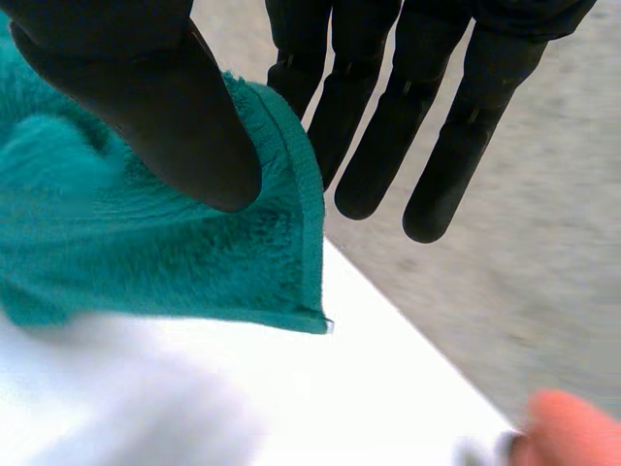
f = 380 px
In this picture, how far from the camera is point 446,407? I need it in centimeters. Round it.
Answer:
52 centimeters
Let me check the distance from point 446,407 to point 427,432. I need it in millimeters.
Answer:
93 millimeters
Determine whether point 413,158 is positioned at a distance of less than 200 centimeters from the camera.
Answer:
Yes
